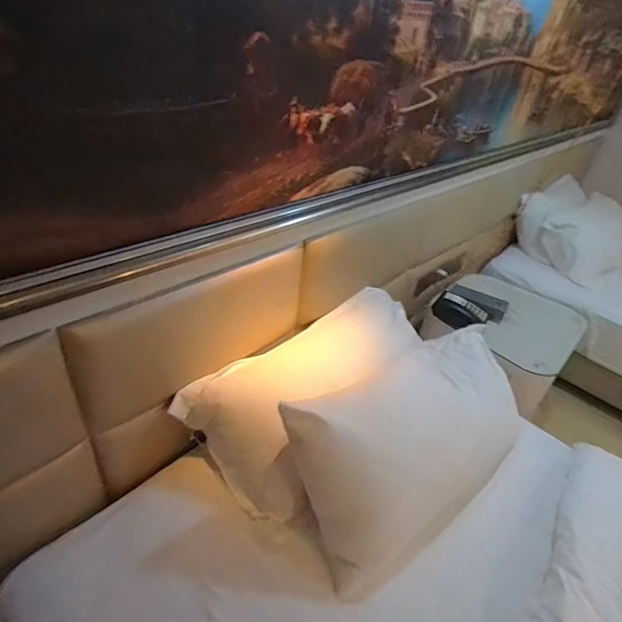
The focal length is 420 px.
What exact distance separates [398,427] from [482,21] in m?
1.220

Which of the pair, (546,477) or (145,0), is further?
(546,477)

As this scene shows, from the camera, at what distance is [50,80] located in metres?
0.488

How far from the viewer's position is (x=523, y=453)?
1163mm

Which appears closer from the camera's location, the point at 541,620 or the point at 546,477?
the point at 541,620

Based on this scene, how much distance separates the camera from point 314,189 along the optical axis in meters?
1.094

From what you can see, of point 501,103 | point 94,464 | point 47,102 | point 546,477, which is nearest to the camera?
point 47,102

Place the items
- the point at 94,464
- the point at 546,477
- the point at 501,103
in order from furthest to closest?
the point at 501,103, the point at 546,477, the point at 94,464

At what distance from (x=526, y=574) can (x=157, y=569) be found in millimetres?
789

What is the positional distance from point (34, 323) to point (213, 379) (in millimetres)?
435

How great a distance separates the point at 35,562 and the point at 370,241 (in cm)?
121.4

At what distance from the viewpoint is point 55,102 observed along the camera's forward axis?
0.538 meters

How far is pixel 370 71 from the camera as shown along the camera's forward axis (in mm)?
1032

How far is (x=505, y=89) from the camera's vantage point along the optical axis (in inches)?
62.64

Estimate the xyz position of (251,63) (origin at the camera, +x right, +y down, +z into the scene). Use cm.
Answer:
(-11.3, -46.6, 79.0)

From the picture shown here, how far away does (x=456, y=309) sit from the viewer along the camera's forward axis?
170.4cm

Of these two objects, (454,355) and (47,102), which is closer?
(47,102)

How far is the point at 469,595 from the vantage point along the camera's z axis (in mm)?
887

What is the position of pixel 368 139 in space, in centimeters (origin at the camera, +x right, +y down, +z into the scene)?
(15.8, -47.2, 114.9)

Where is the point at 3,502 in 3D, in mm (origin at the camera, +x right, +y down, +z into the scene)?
(-604, 376, 821)

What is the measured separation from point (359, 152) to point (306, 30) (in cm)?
36.0

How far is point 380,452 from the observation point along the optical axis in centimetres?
101.9

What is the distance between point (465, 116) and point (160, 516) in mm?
1542
